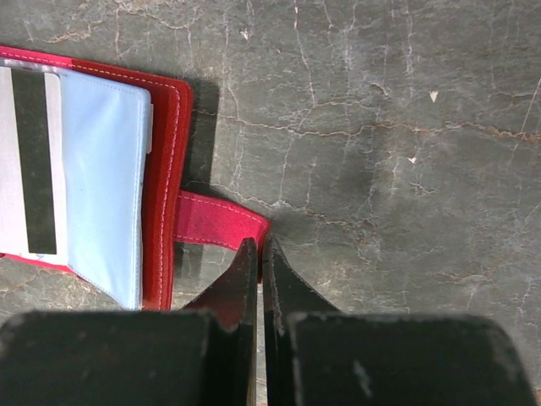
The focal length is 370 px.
Looking at this image, would you say the red card holder at pixel column 186, row 217 sits within 56 mm of the gripper's fingertips in a direct line?
Yes

In camera terms, the target is the red strap at pixel column 213, row 222: what left/right, up/down and forward/back move should the red card holder at pixel column 186, row 217 make to get there? (Unit: millimeters) A rough figure will do. Use signs: + is right and down and forward.
[12, 2, -1]

